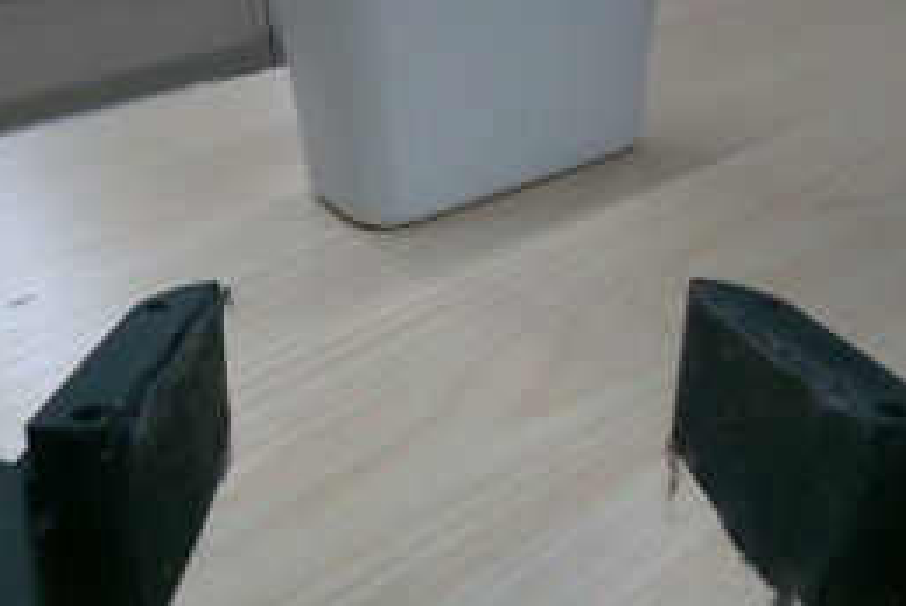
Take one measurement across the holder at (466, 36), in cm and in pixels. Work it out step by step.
True size ≈ 13.9 cm
Opposite edges: (289, 63), (648, 26)
Size in the image = √((648 - 289)² + (63 - 26)²) = 361 px
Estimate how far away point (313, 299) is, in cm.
24.8
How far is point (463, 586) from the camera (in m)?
0.152
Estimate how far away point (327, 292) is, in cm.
25.1
